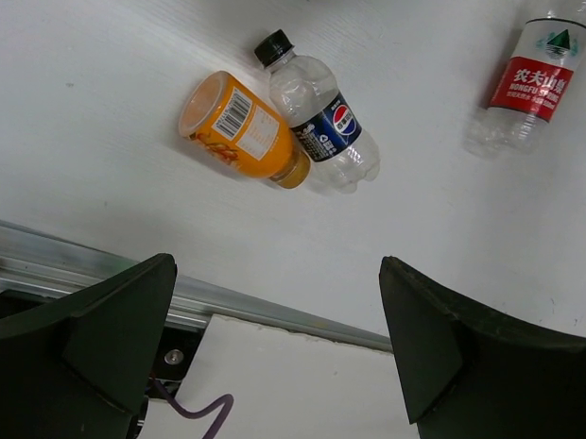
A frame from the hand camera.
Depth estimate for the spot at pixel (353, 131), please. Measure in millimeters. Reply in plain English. The spot at pixel (353, 131) is at a depth of 329 mm.
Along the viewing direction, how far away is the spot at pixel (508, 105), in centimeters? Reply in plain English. The camera is separated from the spot at pixel (508, 105) by 38.9 cm.
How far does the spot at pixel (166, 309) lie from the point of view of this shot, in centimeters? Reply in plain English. The spot at pixel (166, 309) lies at roughly 14.2 cm from the camera.
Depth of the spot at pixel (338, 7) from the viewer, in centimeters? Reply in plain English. The depth of the spot at pixel (338, 7) is 34.2 cm.
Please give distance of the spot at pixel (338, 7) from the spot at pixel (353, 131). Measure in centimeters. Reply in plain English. The spot at pixel (338, 7) and the spot at pixel (353, 131) sit about 12.0 cm from each other.
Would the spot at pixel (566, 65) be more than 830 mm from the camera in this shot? no
